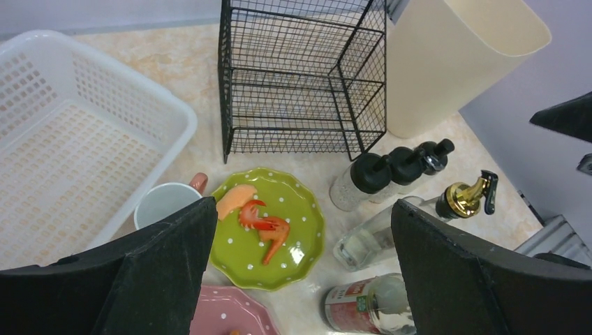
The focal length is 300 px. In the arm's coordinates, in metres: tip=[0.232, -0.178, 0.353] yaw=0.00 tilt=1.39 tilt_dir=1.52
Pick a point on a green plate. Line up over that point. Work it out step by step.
Green plate: at (237, 254)
Spot straight below the gripper: (235, 290)
Error right in the image ≈ 0.000 m
Error up in the image ≈ 0.052 m
Image right, in the arm's axes = (cos(yaw), sin(yaw)) = (cos(0.00), sin(0.00)) = (1.000, 0.000)
Image up, in the arm's axes = (-sin(yaw), cos(yaw)) = (0.000, 1.000)
Move = error right · image right + error up · image up = 0.000 · (1.000, 0.000) + 0.052 · (0.000, 1.000) = (0.000, 0.052) m
Goal = tip + move = (0.232, -0.178) + (0.000, 0.052) = (0.232, -0.126) m
Distance to move = √(0.000² + 0.052²) = 0.052 m
Already lined up (within 0.02 m)? 0.052 ≥ 0.02, so no
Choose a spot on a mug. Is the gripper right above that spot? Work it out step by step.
Mug: at (171, 195)
Spot straight below the gripper: (235, 290)
Error right in the image ≈ -0.098 m
Error up in the image ≈ 0.102 m
Image right, in the arm's axes = (cos(yaw), sin(yaw)) = (cos(0.00), sin(0.00)) = (1.000, 0.000)
Image up, in the arm's axes = (-sin(yaw), cos(yaw)) = (0.000, 1.000)
Move = error right · image right + error up · image up = -0.098 · (1.000, 0.000) + 0.102 · (0.000, 1.000) = (-0.098, 0.102) m
Goal = tip + move = (0.232, -0.178) + (-0.098, 0.102) = (0.134, -0.076) m
Distance to move = √((-0.098)² + 0.102²) = 0.141 m
Lined up (within 0.02 m)? 0.141 ≥ 0.02, so no
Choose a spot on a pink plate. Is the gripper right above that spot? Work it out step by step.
Pink plate: at (229, 312)
Spot straight below the gripper: (235, 290)
Error right in the image ≈ -0.003 m
Error up in the image ≈ -0.027 m
Image right, in the arm's axes = (cos(yaw), sin(yaw)) = (cos(0.00), sin(0.00)) = (1.000, 0.000)
Image up, in the arm's axes = (-sin(yaw), cos(yaw)) = (0.000, 1.000)
Move = error right · image right + error up · image up = -0.003 · (1.000, 0.000) + (-0.027) · (0.000, 1.000) = (-0.003, -0.027) m
Goal = tip + move = (0.232, -0.178) + (-0.003, -0.027) = (0.229, -0.205) m
Distance to move = √((-0.003)² + (-0.027)²) = 0.027 m
Lined up (within 0.02 m)? 0.027 ≥ 0.02, so no
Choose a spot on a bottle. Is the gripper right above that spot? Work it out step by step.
Bottle: at (364, 178)
Spot straight below the gripper: (235, 290)
Error right in the image ≈ 0.169 m
Error up in the image ≈ 0.155 m
Image right, in the arm's axes = (cos(yaw), sin(yaw)) = (cos(0.00), sin(0.00)) = (1.000, 0.000)
Image up, in the arm's axes = (-sin(yaw), cos(yaw)) = (0.000, 1.000)
Move = error right · image right + error up · image up = 0.169 · (1.000, 0.000) + 0.155 · (0.000, 1.000) = (0.169, 0.155) m
Goal = tip + move = (0.232, -0.178) + (0.169, 0.155) = (0.401, -0.023) m
Distance to move = √(0.169² + 0.155²) = 0.229 m
Lined up (within 0.02 m)? 0.229 ≥ 0.02, so no
